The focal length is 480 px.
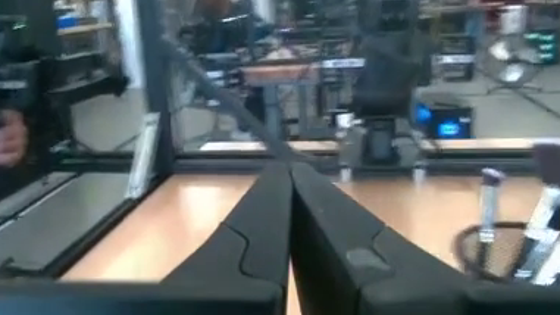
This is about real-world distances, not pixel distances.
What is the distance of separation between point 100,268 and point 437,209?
17.15 inches

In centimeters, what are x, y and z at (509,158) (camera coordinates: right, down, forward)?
(36.0, -0.1, 78.5)

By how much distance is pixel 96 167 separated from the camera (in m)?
0.91

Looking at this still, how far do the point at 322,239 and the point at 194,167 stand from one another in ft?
2.68

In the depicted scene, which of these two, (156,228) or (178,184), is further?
(178,184)

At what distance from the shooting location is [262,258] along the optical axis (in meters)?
0.07

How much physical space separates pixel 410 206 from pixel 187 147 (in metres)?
0.45

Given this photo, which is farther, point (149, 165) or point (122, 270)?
point (149, 165)

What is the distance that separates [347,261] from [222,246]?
0.02m

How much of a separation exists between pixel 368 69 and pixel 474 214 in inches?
9.34

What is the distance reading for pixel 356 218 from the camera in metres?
0.08

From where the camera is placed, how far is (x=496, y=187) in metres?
0.39

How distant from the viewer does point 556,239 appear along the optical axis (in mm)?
358

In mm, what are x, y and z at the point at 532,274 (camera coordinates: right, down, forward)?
(178, 82, 361)

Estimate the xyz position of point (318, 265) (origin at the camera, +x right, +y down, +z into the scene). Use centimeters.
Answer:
(0.6, 1.7, 7.9)

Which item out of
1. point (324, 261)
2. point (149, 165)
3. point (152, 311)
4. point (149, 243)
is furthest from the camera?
point (149, 165)

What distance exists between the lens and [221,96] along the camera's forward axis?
0.83 m

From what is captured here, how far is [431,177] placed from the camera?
76.5cm

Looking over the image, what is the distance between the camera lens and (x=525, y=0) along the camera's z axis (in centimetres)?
439.1

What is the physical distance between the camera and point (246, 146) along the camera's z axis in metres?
0.96

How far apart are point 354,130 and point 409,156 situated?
0.10 meters

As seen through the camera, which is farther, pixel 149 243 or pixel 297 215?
pixel 149 243

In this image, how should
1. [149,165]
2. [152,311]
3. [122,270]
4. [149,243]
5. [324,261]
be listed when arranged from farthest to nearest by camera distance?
[149,165], [149,243], [122,270], [324,261], [152,311]
